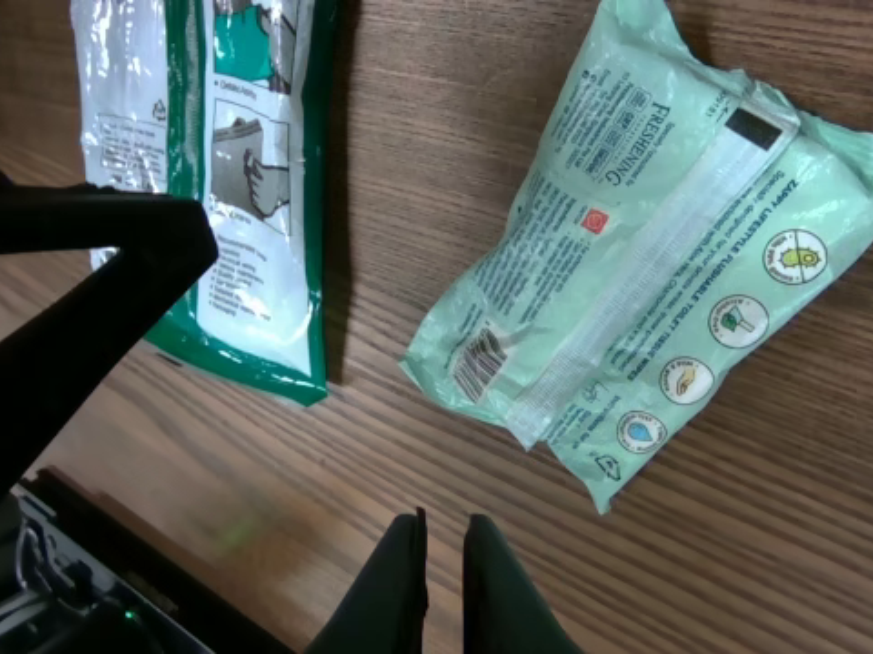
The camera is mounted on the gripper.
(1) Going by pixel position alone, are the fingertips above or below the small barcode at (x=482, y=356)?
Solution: Below.
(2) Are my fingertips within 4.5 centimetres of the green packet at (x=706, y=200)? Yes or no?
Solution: No.
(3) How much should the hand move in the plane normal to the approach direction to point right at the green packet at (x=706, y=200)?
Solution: Right: 5.9 centimetres, up: 4.2 centimetres.
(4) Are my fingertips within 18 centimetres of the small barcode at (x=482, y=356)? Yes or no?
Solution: Yes.
